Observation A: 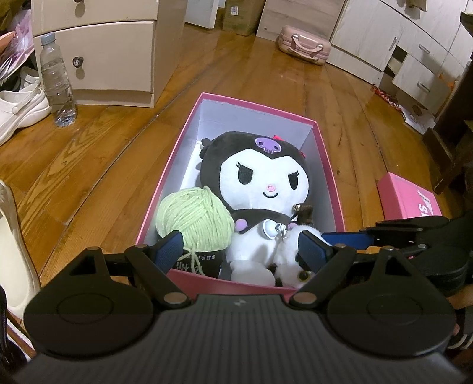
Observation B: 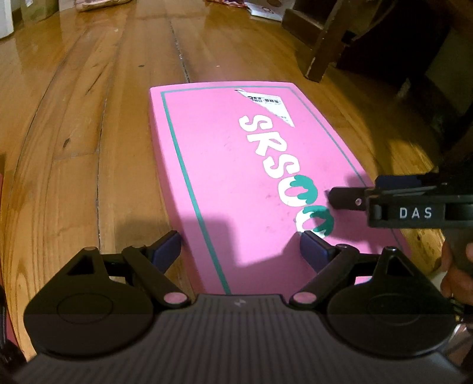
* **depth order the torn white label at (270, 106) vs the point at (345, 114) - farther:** The point at (345, 114).
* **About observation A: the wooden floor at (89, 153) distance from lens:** 34 centimetres.
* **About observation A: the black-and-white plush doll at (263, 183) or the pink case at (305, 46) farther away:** The pink case.
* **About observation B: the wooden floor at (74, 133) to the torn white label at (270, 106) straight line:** 25 centimetres.
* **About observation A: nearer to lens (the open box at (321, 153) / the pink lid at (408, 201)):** The open box.
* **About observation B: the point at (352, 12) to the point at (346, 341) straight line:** 48 centimetres.
